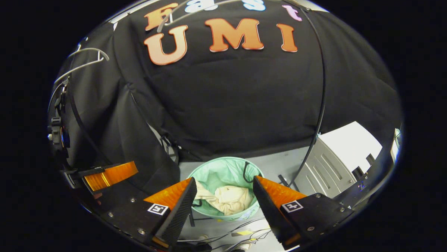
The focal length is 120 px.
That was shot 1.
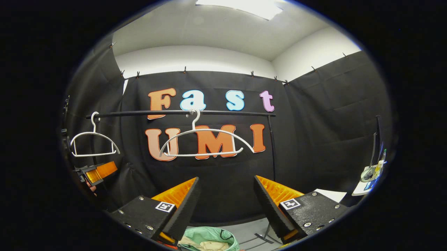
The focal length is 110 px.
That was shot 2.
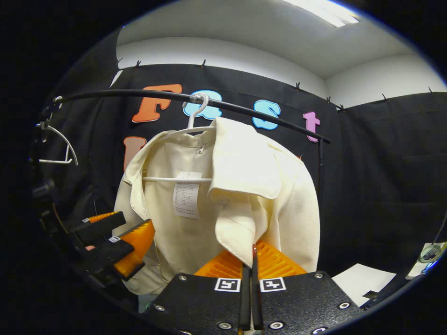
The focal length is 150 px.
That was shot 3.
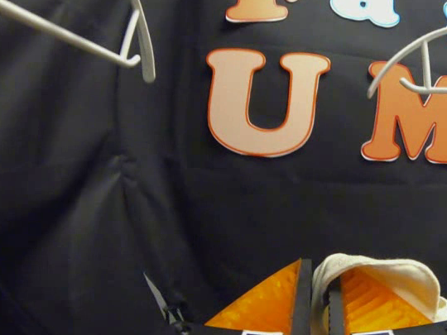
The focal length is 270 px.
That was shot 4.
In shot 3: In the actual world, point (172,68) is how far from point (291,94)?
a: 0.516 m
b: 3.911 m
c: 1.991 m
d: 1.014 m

d

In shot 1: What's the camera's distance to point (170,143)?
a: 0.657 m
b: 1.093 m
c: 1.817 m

b

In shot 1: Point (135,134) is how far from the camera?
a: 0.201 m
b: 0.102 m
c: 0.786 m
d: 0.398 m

c

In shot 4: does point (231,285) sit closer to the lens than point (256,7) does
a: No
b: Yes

a

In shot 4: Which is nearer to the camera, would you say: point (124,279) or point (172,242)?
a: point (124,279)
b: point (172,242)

a

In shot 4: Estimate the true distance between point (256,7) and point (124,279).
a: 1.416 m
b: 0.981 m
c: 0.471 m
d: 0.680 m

b

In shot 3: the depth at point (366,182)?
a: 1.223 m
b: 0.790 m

b

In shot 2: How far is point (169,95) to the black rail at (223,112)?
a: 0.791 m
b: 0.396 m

a

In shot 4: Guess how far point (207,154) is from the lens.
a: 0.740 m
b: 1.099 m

a

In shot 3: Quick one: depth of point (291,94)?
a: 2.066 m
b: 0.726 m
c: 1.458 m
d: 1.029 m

d

